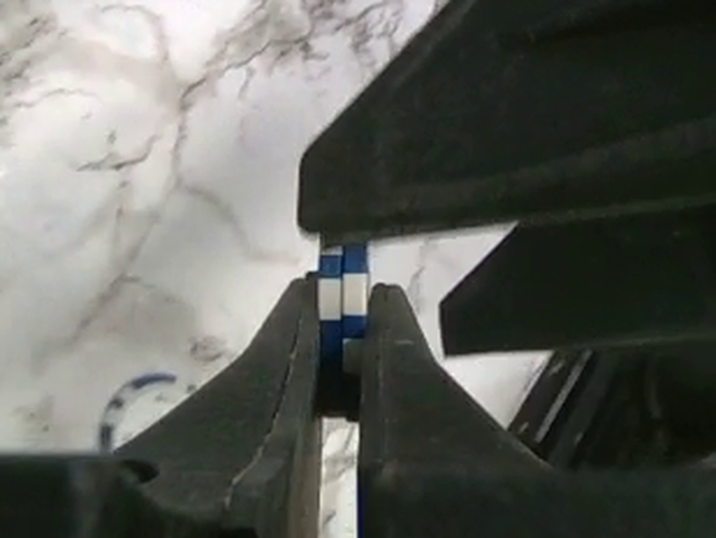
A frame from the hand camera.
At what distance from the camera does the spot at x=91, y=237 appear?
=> 11.6 inches
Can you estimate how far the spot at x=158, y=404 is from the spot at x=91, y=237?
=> 2.3 inches
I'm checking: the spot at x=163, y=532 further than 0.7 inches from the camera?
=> Yes
